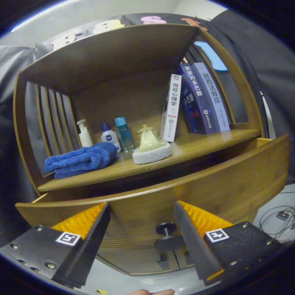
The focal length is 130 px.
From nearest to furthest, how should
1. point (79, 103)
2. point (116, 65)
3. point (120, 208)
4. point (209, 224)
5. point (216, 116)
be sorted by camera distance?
point (209, 224), point (120, 208), point (216, 116), point (116, 65), point (79, 103)

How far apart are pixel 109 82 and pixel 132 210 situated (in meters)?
0.603

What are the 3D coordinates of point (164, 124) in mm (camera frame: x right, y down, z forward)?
(55, -85, 423)

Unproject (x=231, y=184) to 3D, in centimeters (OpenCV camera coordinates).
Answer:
(10.8, 5.3, 14.3)

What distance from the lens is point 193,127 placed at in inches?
17.97

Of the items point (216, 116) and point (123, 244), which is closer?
point (123, 244)

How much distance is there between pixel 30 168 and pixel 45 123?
21.2cm

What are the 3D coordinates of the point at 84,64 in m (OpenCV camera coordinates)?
(-0.206, -0.324, 0.332)

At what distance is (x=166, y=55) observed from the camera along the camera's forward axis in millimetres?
400

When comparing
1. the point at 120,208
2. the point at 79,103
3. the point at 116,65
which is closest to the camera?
the point at 120,208

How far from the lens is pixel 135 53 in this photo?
0.352 meters

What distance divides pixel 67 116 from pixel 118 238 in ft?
1.877

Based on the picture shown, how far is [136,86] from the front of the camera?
0.544 meters

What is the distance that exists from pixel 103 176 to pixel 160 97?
47.6cm

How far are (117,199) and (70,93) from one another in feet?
2.026

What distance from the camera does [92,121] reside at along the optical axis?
553mm

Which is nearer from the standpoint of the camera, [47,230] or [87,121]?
[47,230]

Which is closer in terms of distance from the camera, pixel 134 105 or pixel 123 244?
pixel 123 244

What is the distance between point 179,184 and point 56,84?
0.560 m

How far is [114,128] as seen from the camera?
560 mm

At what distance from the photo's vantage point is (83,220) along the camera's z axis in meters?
0.091

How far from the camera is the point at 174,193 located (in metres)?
0.140

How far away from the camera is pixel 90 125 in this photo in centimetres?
55.4
